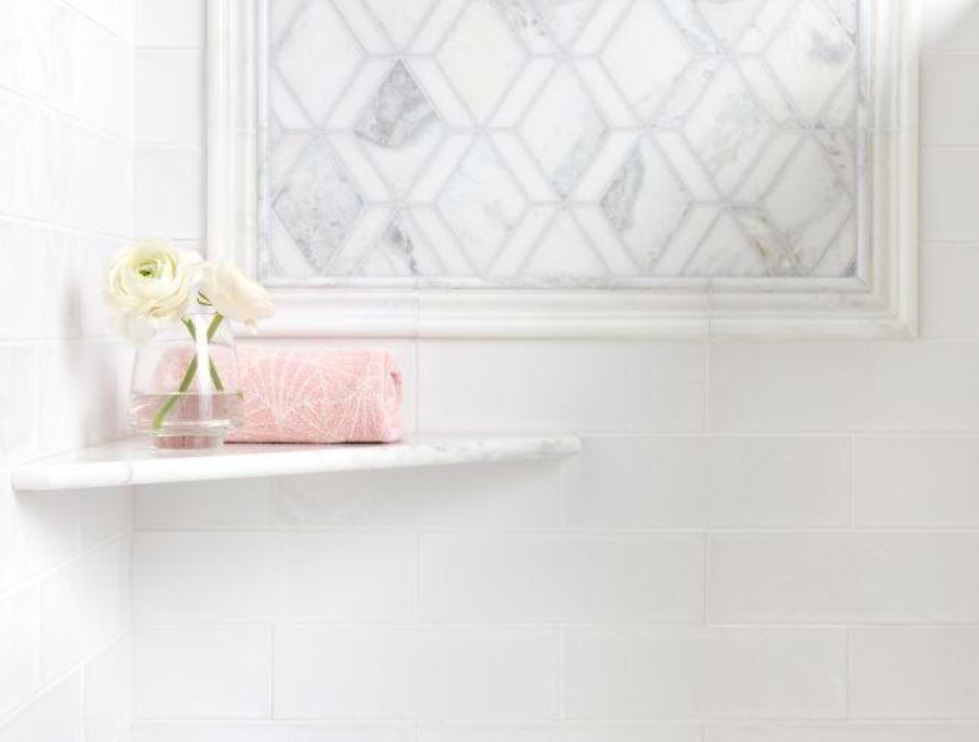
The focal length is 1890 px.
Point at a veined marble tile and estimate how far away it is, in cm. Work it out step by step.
Position in the image: (564, 129)
Opposite edges: (562, 67), (565, 198)
Size in pixels = sqrt((565 - 562)**2 + (198 - 67)**2) = 131 px
Physical size ~ 10.8 cm
Depth = focal length * physical size / size in pixels = 1890 * 10.8 / 131 = 155.8 cm
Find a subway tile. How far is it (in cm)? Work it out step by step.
Position in the image: (708, 481)
Opposite edges: (565, 484), (847, 481)
Size in pixels = sqrt((847 - 565)**2 + (484 - 481)**2) = 282 px
Physical size ~ 23.4 cm
Depth = focal length * physical size / size in pixels = 1890 * 23.4 / 282 = 156.8 cm
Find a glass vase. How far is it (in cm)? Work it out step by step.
Position in the image: (187, 385)
Opposite edges: (172, 447), (203, 312)
Size in pixels = sqrt((203 - 172)**2 + (447 - 312)**2) = 139 px
Physical size ~ 10.2 cm
Depth = focal length * physical size / size in pixels = 1890 * 10.2 / 139 = 138.7 cm
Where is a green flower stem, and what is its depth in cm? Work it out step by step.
Position in the image: (190, 373)
Opposite edges: (157, 429), (221, 315)
Size in pixels = sqrt((221 - 157)**2 + (429 - 315)**2) = 131 px
Physical size ~ 9.6 cm
Depth = focal length * physical size / size in pixels = 1890 * 9.6 / 131 = 138.5 cm
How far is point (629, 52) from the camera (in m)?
1.569
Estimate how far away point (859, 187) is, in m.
1.568
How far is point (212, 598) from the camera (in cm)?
156.9
